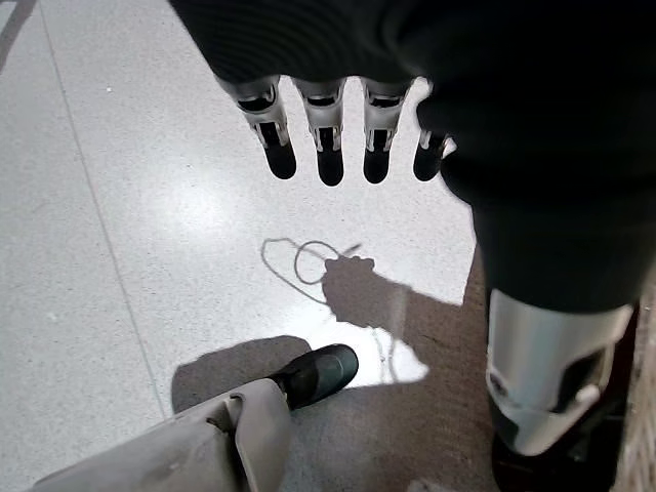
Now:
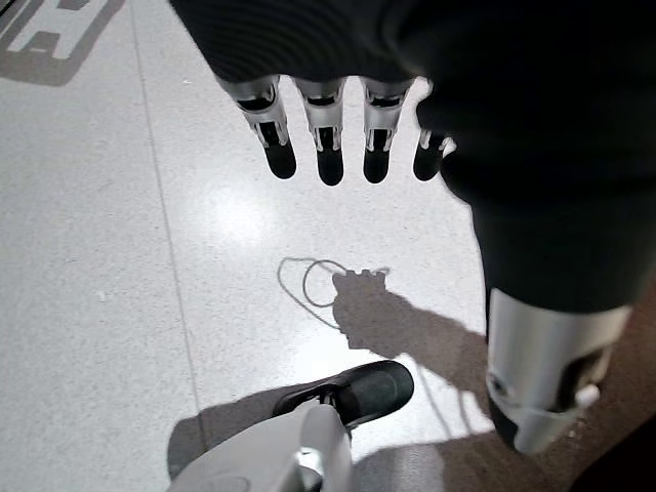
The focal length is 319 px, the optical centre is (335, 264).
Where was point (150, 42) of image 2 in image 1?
[66, 49]
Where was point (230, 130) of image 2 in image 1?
[160, 137]
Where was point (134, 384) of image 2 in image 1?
[98, 397]
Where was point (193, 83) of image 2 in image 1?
[116, 90]
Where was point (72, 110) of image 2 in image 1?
out of view
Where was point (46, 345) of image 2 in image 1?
[5, 371]
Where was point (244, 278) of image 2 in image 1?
[192, 284]
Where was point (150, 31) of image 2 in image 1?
[65, 37]
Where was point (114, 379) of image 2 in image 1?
[77, 395]
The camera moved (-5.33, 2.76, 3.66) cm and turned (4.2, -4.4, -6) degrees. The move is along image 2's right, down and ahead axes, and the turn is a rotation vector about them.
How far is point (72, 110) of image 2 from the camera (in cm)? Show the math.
In image 1: out of view, so can't triangulate
Depth: about 58.0 cm
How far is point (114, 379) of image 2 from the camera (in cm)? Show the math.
In image 1: (77, 395)
Lens distortion: small
Corrected for the turn = (77, 395) rotated by (-4.2, 4.4, 6) degrees = (96, 388)
Parallax in x = 96 - 114 = -18 px
Pixels from centre = 96 - 335 = -239 px
Depth = (focal length * move right - pixels from centre * move ahead) / parallax = (319 * (-5.33) - (-239) * 3.66) / (-18) = (-1700.27 - (-874.74)) / (-18) = -825.53 / (-18) = 45.9 cm
